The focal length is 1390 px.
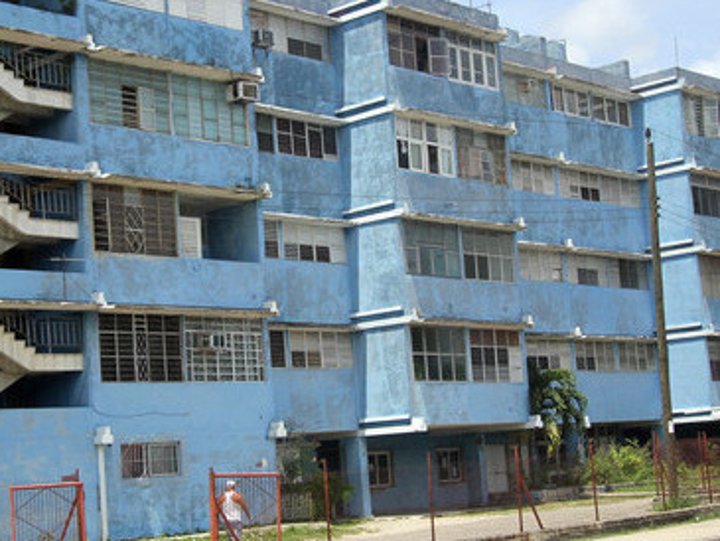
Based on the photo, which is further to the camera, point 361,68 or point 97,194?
point 361,68

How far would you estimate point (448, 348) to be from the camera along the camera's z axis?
148 feet

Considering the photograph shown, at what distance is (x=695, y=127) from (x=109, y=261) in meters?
32.1

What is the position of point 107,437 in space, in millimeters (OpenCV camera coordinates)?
(-6383, 4214, 34893)

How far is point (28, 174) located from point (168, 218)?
461cm

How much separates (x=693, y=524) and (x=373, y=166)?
16146 mm

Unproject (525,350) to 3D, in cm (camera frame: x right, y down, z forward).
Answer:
(580, 281, 4928)

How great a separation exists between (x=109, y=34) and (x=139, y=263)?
20.2 ft

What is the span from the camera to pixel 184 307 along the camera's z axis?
123 feet

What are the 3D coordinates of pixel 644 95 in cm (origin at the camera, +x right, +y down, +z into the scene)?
(1195, -736, 5951)

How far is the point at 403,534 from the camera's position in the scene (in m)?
35.3

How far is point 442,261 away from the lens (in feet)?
149

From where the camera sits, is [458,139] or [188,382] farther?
[458,139]

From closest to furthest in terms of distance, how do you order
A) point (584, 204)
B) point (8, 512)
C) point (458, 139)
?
point (8, 512) < point (458, 139) < point (584, 204)

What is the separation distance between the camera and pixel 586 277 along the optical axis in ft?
182

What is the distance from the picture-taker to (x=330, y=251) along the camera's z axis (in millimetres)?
44707

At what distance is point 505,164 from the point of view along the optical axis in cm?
4850

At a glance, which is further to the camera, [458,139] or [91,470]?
[458,139]

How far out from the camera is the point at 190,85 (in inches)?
1541

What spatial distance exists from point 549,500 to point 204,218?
49.1ft

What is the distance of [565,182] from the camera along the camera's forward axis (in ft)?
181

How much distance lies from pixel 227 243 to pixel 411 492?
1103 cm

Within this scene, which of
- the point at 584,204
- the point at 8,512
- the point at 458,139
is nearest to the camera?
the point at 8,512
